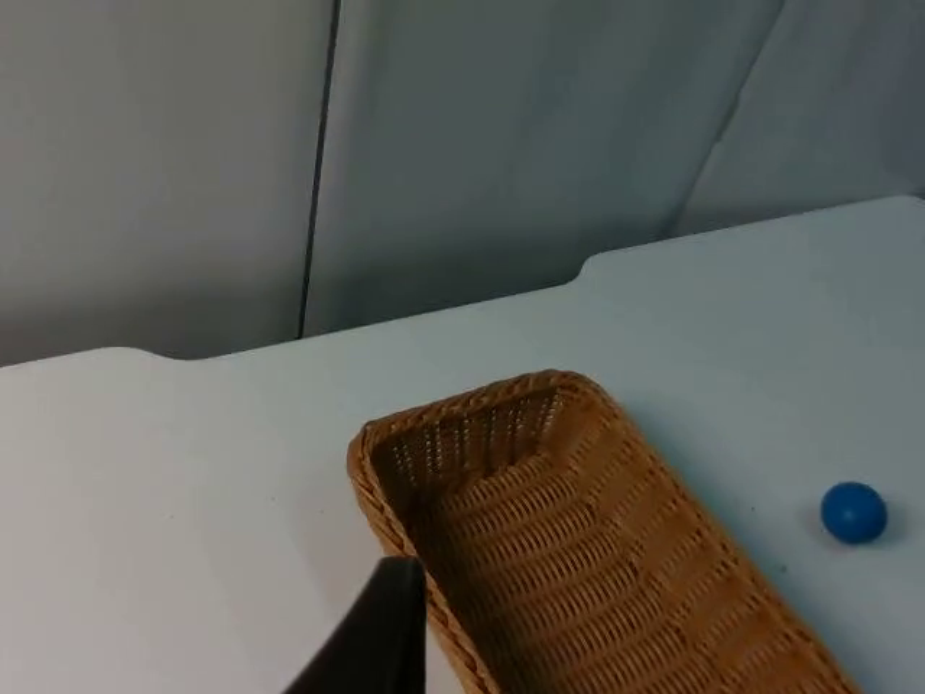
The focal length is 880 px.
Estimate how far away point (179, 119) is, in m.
0.56
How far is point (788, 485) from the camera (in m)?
0.68
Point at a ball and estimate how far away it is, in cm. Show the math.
Location: (853, 512)
Edges: (854, 482), (854, 545)
Span in pixels = 545 - 482 = 63 px
Physical span ~ 4.5 cm
Depth = focal length * physical span / span in pixels = 880 * 4.5 / 63 = 62.9 cm
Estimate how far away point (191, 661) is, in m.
0.49
